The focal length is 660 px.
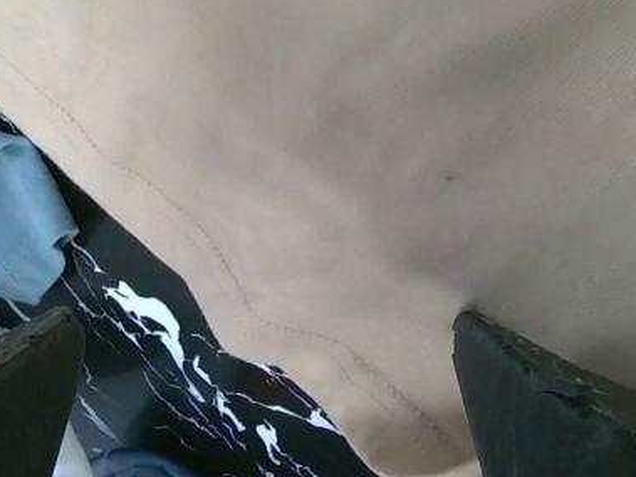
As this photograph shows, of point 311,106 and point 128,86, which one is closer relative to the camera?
point 311,106

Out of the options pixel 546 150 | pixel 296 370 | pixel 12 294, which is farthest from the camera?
pixel 12 294

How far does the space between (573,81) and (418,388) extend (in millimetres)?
90

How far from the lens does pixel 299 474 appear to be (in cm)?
23.9

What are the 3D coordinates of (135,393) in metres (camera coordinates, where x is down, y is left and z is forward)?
(0.069, 0.082, 0.286)

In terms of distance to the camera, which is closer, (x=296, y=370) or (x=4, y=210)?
(x=296, y=370)

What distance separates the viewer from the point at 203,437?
0.884 feet

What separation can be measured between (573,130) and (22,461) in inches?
4.40

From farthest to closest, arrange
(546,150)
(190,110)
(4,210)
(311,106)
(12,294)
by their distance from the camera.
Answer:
(12,294), (4,210), (190,110), (311,106), (546,150)

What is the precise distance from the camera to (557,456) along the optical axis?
99mm

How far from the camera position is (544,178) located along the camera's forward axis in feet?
0.392

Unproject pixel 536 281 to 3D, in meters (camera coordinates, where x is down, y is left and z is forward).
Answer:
(0.008, -0.043, 0.131)

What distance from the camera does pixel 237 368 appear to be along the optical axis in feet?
0.736

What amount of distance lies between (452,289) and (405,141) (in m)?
0.035

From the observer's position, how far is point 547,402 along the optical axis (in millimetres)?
102

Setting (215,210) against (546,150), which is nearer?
(546,150)

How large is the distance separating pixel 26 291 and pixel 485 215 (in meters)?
0.206

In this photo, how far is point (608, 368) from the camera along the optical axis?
0.429 feet

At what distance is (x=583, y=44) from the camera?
0.346 ft

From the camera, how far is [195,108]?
163mm

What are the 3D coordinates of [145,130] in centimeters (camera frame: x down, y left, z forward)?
(-3.0, 4.8, 17.8)

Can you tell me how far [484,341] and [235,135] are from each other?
75mm

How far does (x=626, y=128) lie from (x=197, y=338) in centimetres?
16.1
